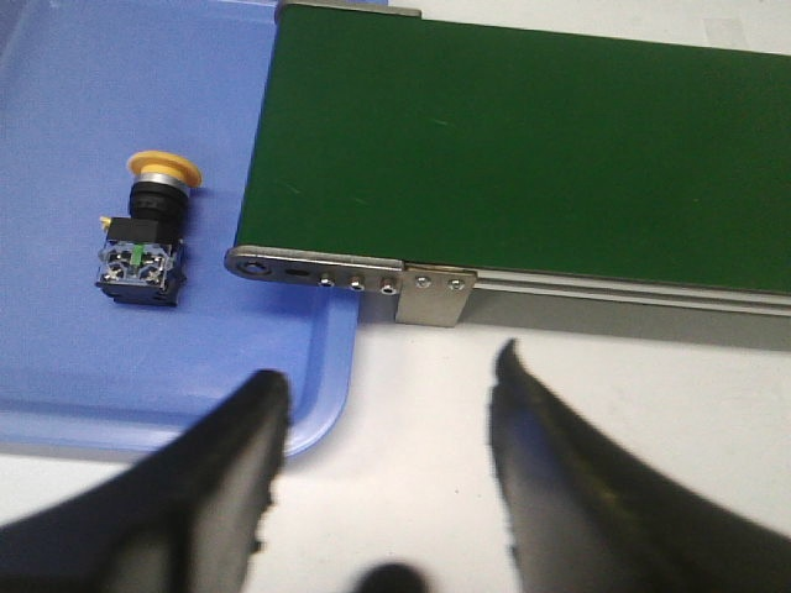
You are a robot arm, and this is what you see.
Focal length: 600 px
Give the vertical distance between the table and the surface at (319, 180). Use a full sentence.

The surface at (319, 180) is 6.8 cm above the table.

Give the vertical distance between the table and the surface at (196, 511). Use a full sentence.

The surface at (196, 511) is 23.2 cm above the table.

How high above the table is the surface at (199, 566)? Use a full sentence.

Measured up from the table, the surface at (199, 566) is at 22.5 cm.

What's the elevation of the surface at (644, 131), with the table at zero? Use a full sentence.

Relative to the table, the height of the surface at (644, 131) is 6.9 cm.

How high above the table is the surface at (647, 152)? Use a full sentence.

Relative to the table, the height of the surface at (647, 152) is 6.9 cm.

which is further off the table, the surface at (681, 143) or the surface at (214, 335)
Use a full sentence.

The one that's higher is the surface at (681, 143).

